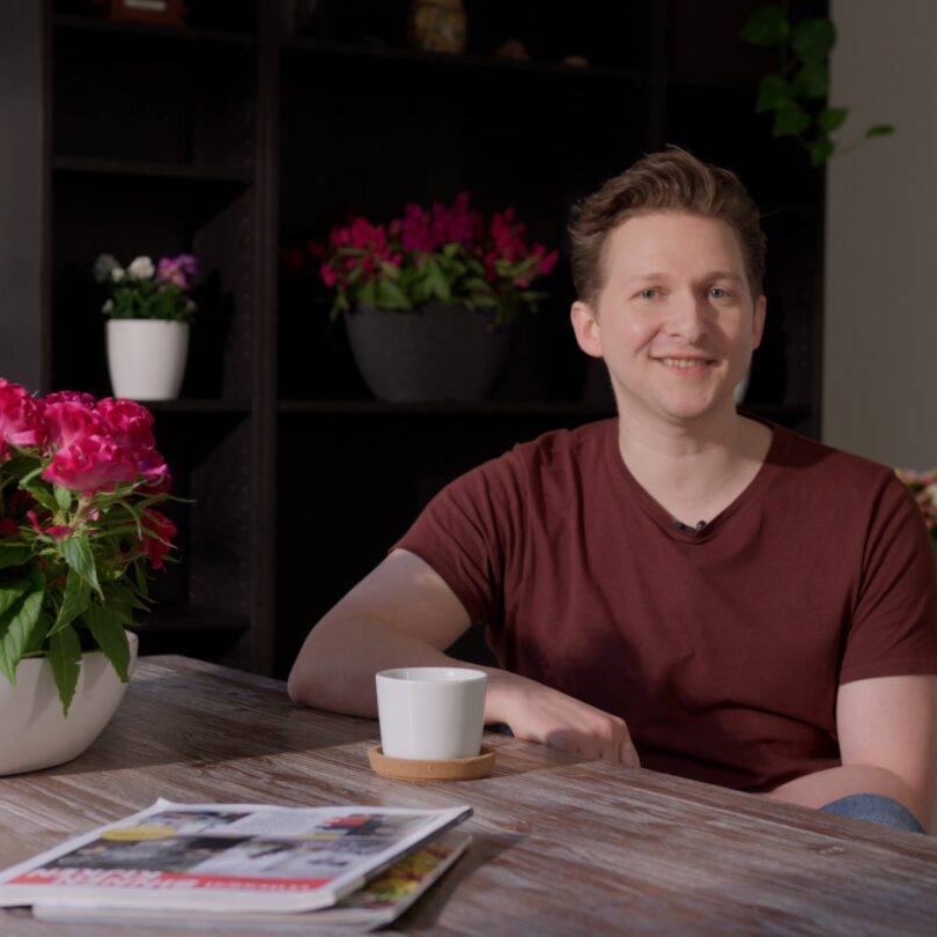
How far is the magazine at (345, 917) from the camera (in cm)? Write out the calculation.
Edges: (35, 917), (473, 837)
True size ≈ 27.0 cm
Apparent size = √((473 − 35)² + (917 − 837)²) = 445 px
Focal length ≈ 1740 px
Depth = focal length × true size / apparent size = 1740 × 27.0 / 445 = 105.6 cm
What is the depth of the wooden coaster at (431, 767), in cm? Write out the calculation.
Edges: (367, 762), (496, 763)
True size ≈ 10.9 cm
Apparent size = √((496 − 367)² + (763 − 762)²) = 129 px
Depth = focal length × true size / apparent size = 1740 × 10.9 / 129 = 147.0 cm
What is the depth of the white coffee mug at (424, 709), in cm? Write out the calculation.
Edges: (377, 714), (484, 714)
True size ≈ 9.1 cm
Apparent size = 484 − 377 = 107 px
Depth = focal length × true size / apparent size = 1740 × 9.1 / 107 = 148.0 cm
